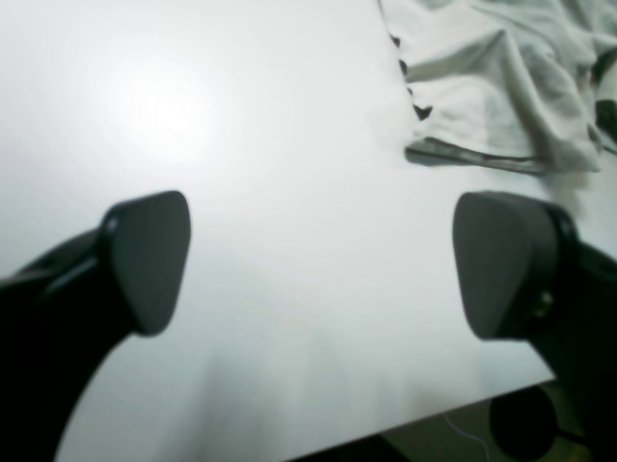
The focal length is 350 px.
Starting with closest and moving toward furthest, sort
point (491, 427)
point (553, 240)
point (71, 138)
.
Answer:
point (553, 240) → point (71, 138) → point (491, 427)

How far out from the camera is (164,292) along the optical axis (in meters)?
0.087

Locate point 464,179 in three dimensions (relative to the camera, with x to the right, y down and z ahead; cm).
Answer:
(11.2, -3.7, 24.6)

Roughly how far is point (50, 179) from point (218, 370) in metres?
0.134

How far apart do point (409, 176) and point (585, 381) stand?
0.624 feet

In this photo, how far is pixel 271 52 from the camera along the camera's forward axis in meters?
0.232

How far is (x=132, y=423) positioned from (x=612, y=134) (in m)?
0.408

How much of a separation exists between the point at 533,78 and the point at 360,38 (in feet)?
0.430

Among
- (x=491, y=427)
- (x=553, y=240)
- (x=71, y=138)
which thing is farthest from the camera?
(x=491, y=427)

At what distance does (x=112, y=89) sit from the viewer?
205mm

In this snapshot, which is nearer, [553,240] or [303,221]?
[553,240]

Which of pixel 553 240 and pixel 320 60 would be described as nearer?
pixel 553 240

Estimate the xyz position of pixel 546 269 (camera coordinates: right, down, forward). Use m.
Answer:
(0.043, 0.007, 0.061)

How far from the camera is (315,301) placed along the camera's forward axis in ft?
0.682

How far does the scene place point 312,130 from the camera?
22.8cm

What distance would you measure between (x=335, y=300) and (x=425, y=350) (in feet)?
0.222

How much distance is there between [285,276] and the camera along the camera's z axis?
20.7 centimetres

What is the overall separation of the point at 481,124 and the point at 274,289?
0.195m

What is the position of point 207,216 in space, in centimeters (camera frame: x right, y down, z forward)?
(-5.7, -0.8, 20.3)

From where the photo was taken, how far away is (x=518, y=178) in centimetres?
26.1

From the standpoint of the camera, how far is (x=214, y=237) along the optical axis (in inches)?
7.96

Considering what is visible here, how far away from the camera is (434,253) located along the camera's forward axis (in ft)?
0.756

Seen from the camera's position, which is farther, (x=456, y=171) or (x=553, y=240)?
(x=456, y=171)
